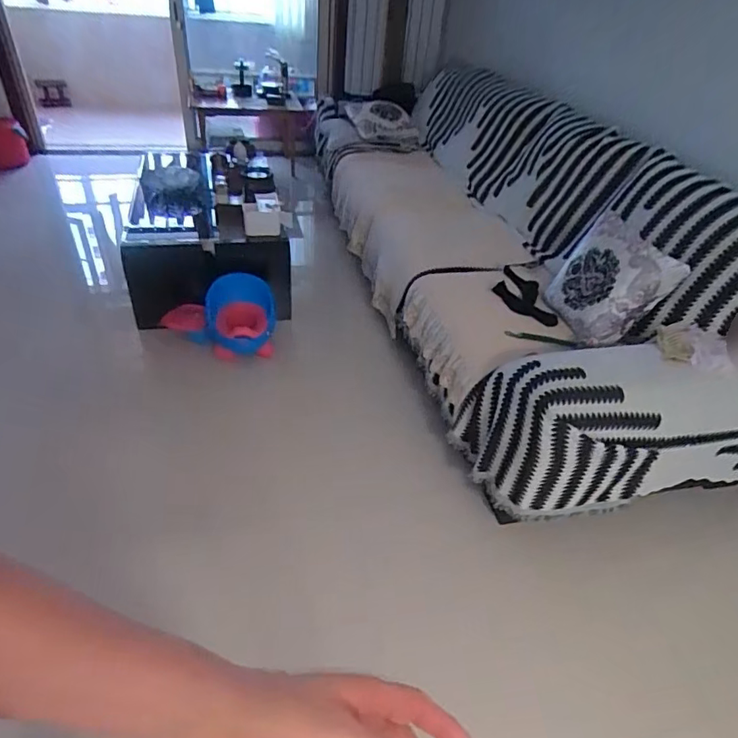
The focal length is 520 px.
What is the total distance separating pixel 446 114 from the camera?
8.647 feet

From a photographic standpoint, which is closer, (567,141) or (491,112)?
(567,141)

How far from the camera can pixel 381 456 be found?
7.559 feet

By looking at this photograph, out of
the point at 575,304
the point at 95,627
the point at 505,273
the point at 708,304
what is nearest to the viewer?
the point at 95,627

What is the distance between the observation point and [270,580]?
2.265 m

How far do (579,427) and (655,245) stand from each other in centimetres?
71.7

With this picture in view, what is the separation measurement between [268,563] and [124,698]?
213.2 centimetres

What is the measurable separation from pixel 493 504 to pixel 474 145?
5.756ft

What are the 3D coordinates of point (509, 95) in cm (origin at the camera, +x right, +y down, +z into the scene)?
(64.9, -126.0, 238.0)

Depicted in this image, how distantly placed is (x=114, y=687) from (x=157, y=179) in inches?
97.64

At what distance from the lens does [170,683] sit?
1.042 ft

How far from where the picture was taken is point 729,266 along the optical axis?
149.4 centimetres

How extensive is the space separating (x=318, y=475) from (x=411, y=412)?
56.9 cm

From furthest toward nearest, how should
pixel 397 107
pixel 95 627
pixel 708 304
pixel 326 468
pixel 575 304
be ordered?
1. pixel 397 107
2. pixel 326 468
3. pixel 575 304
4. pixel 708 304
5. pixel 95 627

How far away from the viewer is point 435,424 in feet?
6.511

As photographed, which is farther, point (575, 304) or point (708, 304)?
point (575, 304)

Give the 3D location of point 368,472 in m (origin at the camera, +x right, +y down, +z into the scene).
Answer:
(-0.004, 0.465, 2.327)

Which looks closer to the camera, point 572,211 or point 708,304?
point 708,304

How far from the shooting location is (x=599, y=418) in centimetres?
131.9

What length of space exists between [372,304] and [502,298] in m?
0.722

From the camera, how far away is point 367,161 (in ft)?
9.029

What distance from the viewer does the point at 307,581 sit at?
2.265 metres

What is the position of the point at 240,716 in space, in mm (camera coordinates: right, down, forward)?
(-77, 207, 308)
